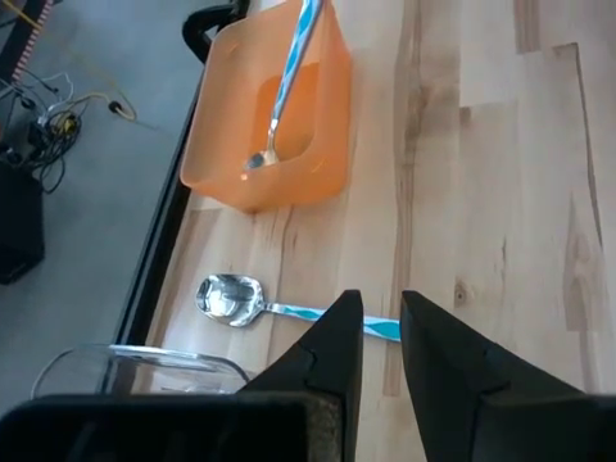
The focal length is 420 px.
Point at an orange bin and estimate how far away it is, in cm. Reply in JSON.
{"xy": [302, 180], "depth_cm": 32.0}
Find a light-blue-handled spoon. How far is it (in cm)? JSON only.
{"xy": [230, 300], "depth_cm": 32.4}
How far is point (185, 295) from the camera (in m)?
0.374
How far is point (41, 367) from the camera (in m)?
1.713
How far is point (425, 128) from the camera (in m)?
0.338
